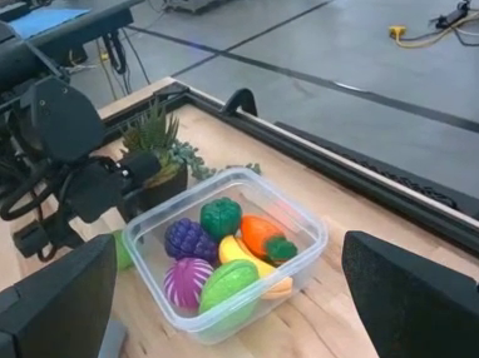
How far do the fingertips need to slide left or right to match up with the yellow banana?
Roughly 3.3 centimeters to the right.

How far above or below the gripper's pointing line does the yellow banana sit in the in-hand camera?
Should be 16.9 centimeters down.

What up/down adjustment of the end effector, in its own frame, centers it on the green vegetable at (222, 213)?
The gripper should go 14.3 centimeters down.

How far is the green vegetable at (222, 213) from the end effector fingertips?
34.9 centimeters.

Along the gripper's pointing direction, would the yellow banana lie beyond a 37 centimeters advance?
no

